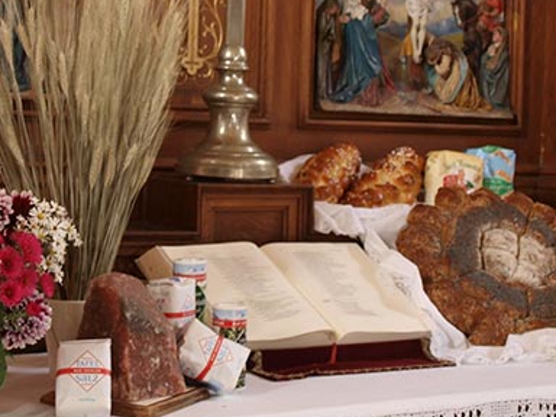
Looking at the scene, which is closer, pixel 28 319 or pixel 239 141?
pixel 28 319

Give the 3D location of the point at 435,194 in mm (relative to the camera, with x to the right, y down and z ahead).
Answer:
(478, -43, 4156)

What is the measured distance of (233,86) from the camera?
3704 mm

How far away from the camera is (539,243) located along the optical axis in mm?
3883

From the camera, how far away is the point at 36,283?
2.53 m

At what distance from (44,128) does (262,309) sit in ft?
2.21

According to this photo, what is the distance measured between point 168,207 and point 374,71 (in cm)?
102

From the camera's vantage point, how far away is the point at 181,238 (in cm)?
348

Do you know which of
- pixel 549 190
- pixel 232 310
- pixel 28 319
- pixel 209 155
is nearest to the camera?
pixel 28 319

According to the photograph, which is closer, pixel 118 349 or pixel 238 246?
pixel 118 349

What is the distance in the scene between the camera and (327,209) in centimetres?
390

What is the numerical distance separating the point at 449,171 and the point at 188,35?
3.00 ft

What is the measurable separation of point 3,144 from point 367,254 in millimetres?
1050

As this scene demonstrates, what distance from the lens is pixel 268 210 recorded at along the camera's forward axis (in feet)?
11.9

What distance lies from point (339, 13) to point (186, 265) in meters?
1.54

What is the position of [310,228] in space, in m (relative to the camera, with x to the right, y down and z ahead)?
(0.09, 0.05, 3.70)

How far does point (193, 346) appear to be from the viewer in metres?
2.86

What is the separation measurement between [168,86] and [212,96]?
0.41 meters

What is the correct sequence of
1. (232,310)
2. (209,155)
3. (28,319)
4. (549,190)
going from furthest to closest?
1. (549,190)
2. (209,155)
3. (232,310)
4. (28,319)

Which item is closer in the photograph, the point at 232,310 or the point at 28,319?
the point at 28,319

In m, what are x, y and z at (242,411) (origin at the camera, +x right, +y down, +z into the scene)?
(-0.07, 0.41, 2.77)

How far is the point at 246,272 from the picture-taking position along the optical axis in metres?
3.33

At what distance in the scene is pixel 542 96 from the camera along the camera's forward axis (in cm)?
470
